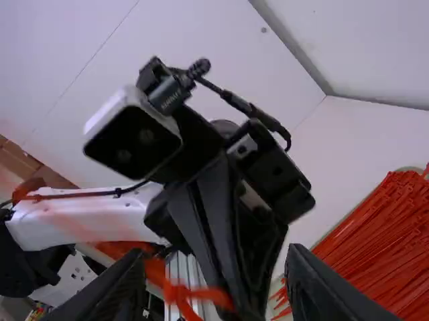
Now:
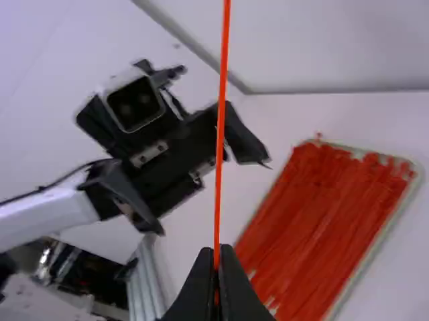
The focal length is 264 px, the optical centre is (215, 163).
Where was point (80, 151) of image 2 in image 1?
hidden
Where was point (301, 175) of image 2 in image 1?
[395, 208]
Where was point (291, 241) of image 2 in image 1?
[372, 285]
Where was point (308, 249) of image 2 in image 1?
[396, 303]
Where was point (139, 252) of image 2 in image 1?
hidden
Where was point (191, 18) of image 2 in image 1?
[290, 0]
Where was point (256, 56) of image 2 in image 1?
[358, 54]
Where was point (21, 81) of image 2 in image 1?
[104, 47]
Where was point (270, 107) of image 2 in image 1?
[358, 115]
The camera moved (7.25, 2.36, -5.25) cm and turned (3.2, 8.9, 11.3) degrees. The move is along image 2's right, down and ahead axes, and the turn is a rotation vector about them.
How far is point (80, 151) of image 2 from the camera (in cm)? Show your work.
Match in image 1: hidden, so can't triangulate
Depth by eye ≈ 81.8 cm
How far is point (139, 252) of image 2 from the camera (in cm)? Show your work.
Match in image 1: hidden, so can't triangulate
Depth by eye ≈ 91.1 cm
